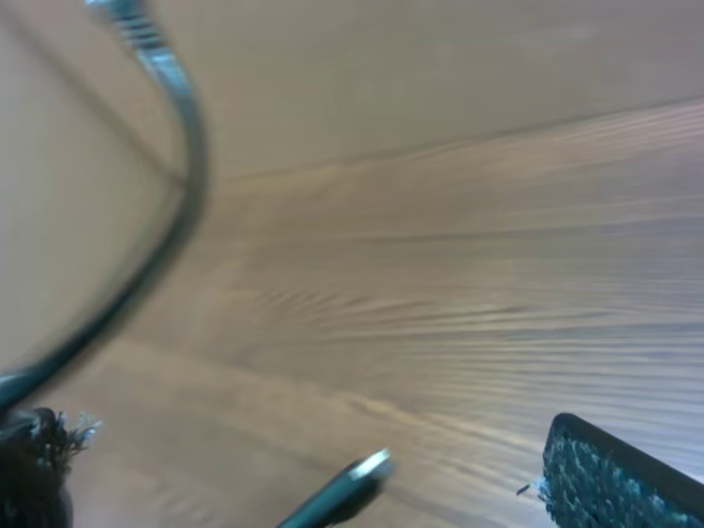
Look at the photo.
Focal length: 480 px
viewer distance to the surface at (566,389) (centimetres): 41
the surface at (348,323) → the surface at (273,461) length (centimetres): 17
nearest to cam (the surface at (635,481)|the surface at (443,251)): surface at (635,481)
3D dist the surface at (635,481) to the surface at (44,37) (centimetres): 104
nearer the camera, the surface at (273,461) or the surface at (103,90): surface at (273,461)
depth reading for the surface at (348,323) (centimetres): 57
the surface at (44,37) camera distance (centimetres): 81
